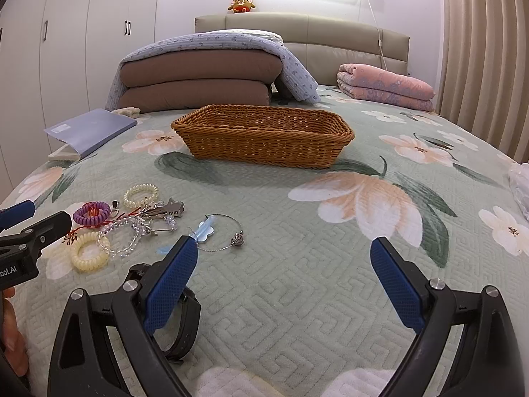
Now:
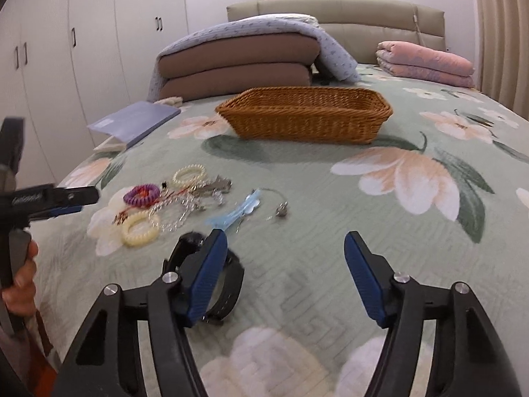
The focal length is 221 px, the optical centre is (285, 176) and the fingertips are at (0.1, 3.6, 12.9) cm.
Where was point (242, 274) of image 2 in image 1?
[198, 311]
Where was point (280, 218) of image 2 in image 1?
[236, 248]
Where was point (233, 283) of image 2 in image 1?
[190, 321]
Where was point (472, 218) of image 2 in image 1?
[436, 243]
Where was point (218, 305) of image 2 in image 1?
[176, 345]
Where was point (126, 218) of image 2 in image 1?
[75, 239]
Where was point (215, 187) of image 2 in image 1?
[167, 211]
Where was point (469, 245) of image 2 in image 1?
[435, 270]
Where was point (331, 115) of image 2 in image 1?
[290, 138]
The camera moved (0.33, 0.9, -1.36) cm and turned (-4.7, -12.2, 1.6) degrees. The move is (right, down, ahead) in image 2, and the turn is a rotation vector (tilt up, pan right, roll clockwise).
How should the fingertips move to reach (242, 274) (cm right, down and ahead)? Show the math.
In image 1: (198, 311)
Lens distortion: too large to triangulate
Depth by eye ~ 14.5 cm
Right of the camera ~ -3.1 cm
Down from the camera ~ 7.0 cm
From the fingertips = (right, down, depth) - fingertips = (-3.1, 7.0, 14.5) - (0.1, 3.6, 12.9) = (-3.2, 3.4, 1.6) cm
Between the fingers? no
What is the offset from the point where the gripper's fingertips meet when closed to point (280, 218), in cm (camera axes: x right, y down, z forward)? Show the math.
In image 1: (236, 248)
Lens distortion: too large to triangulate
Depth by eye ~ 21.9 cm
Right of the camera = (x - centre x) * depth / focal length = (280 - 285) * 21.9 / 221 = -0.5 cm
Down from the camera = (y - centre y) * depth / focal length = (218 - 176) * 21.9 / 221 = 4.2 cm
From the fingertips = (right, down, depth) - fingertips = (-0.5, 4.2, 21.9) - (0.1, 3.6, 12.9) = (-0.6, 0.6, 9.0) cm
Between the fingers? no
